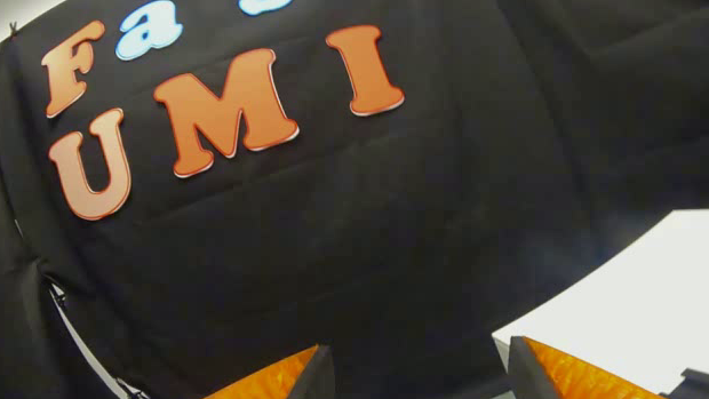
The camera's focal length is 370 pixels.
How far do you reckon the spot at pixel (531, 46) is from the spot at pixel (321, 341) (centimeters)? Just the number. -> 144.0
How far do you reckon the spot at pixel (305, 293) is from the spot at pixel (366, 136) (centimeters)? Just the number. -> 61.5
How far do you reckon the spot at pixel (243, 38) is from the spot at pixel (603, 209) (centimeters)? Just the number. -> 146.6
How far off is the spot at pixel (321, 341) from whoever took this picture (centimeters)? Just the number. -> 121.4
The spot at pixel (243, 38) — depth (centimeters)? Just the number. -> 113.7
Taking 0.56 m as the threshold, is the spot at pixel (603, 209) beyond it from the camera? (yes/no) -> yes
